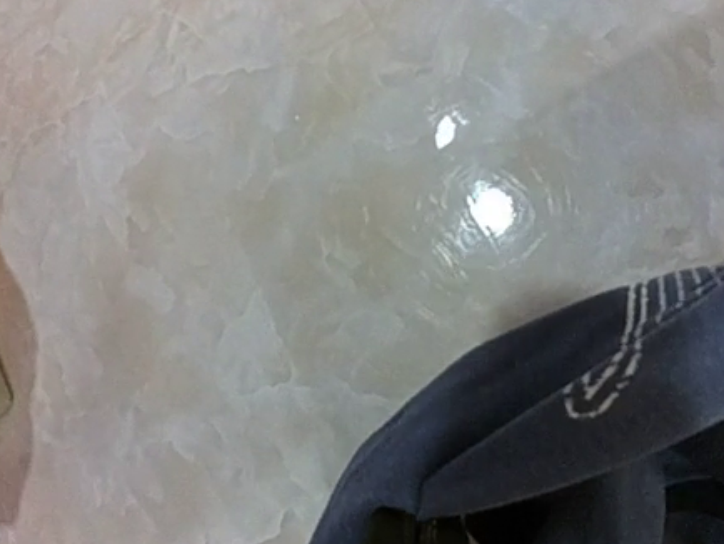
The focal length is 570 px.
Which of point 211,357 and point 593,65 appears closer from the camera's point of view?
point 593,65

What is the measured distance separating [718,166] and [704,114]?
0.02 meters

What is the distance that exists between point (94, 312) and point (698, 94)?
0.24m

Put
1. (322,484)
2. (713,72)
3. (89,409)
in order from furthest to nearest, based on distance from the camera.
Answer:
(89,409) > (322,484) > (713,72)

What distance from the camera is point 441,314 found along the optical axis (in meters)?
0.18

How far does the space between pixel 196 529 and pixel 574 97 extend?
215mm

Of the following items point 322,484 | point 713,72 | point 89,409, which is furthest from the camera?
point 89,409

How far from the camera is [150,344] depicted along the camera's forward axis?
0.697 feet

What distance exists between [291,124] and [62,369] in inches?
5.78

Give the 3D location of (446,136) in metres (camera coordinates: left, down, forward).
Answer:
(-0.028, -0.045, 0.183)

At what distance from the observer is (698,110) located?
16.0 centimetres

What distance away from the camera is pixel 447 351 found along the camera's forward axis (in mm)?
182

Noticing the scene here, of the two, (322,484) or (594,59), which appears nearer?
(594,59)

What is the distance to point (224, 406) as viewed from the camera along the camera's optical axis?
0.668ft

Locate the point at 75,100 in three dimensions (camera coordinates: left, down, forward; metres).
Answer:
(0.131, -0.074, 0.228)

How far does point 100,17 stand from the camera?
0.741 feet

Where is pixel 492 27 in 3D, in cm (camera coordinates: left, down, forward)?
(-4.4, -8.4, 17.9)

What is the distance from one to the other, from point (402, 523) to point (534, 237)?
117 millimetres

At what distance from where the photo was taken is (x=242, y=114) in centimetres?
20.3

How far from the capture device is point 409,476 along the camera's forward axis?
0.10 m

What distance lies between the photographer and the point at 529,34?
0.576 ft

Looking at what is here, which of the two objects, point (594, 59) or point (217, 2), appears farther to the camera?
point (217, 2)

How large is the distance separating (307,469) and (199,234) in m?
0.09
